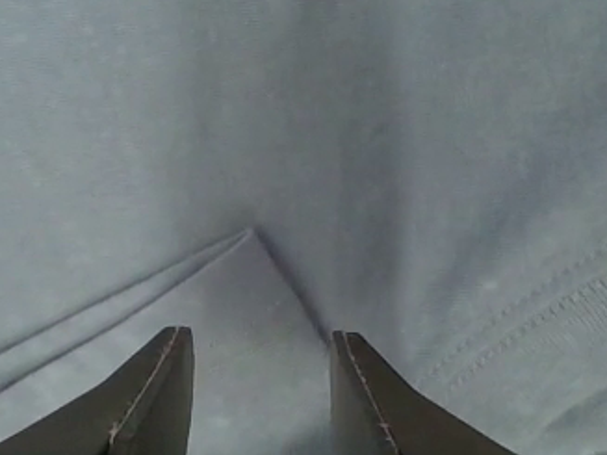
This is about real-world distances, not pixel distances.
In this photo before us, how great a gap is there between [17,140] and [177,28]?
1.75 inches

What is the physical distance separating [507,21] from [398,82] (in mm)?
23

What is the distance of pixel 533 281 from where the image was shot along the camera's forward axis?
0.154m

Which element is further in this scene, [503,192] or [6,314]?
[6,314]

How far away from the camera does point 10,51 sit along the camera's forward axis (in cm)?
15.3

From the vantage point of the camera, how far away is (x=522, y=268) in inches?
6.04

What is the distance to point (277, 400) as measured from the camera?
17.0 centimetres

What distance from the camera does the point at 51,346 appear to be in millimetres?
173

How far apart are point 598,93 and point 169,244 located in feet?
0.305

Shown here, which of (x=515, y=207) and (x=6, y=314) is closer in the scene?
(x=515, y=207)

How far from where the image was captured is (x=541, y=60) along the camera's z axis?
0.141 meters

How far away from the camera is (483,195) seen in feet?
0.492

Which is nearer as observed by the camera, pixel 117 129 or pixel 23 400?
pixel 117 129

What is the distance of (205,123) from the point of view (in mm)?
153

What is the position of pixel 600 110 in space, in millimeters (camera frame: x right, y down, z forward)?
(57, -22, 142)

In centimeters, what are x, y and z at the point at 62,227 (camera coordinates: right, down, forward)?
(-5.5, 0.0, 16.4)

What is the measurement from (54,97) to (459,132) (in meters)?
0.085

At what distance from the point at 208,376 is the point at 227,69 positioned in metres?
0.071

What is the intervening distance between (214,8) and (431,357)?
8.7cm

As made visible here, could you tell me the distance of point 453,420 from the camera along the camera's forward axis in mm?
95

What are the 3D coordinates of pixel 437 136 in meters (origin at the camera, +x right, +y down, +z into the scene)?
(0.027, -0.018, 0.147)
